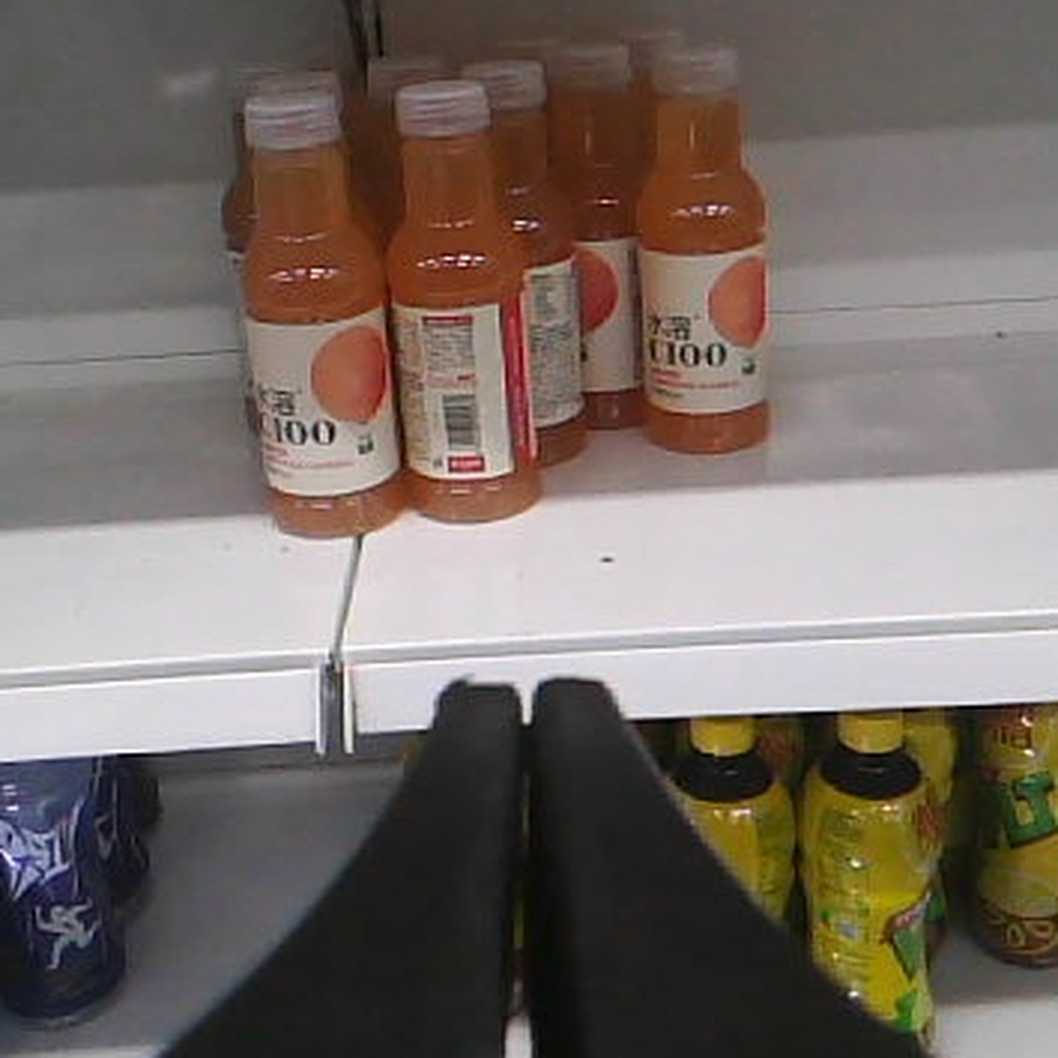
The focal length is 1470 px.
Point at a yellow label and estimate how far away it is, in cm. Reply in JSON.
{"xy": [871, 853], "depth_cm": 68.9}
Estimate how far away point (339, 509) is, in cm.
67.7
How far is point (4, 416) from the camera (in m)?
0.857
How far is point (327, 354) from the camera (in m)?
0.648
